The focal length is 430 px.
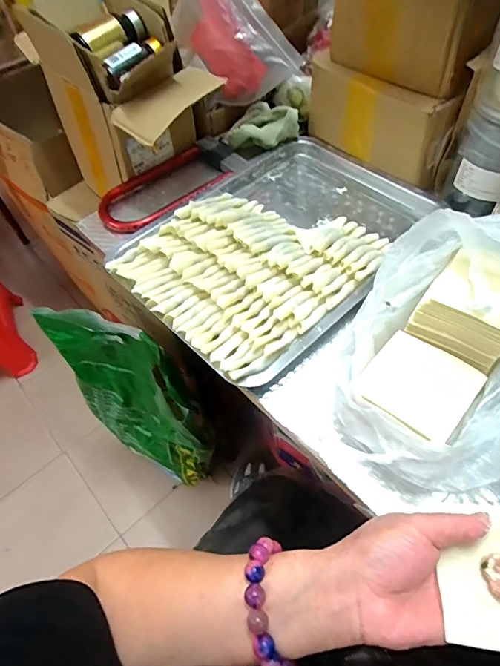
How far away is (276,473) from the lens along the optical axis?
71.6cm

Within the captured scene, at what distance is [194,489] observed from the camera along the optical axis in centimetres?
114.1

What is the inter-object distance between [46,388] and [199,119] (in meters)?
0.96

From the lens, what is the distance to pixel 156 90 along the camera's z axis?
60.6 cm

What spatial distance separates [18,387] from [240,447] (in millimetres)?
714

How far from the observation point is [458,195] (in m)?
0.58

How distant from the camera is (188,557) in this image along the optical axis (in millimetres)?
336

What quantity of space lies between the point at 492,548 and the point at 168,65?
0.67 meters

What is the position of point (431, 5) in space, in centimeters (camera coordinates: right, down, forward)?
(19.8, -35.8, 47.0)

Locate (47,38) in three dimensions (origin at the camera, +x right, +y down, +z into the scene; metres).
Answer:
(-0.284, -0.414, 0.605)

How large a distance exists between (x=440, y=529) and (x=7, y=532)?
3.835ft

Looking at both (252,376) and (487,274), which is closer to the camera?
(487,274)

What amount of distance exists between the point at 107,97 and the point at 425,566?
636mm

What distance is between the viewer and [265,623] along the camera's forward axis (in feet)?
0.90

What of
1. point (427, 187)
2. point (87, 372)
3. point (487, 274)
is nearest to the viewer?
point (487, 274)

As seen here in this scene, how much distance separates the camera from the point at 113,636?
0.29 metres

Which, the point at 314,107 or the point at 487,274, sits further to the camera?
the point at 314,107

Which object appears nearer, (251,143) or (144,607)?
(144,607)

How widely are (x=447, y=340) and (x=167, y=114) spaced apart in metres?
0.46

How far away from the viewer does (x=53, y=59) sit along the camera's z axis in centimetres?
63.2

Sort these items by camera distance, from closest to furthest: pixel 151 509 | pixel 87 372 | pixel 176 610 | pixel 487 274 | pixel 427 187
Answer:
pixel 176 610 < pixel 487 274 < pixel 427 187 < pixel 87 372 < pixel 151 509

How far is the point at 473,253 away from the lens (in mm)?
398

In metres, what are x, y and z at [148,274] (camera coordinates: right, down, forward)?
(-0.124, -0.071, 0.528)
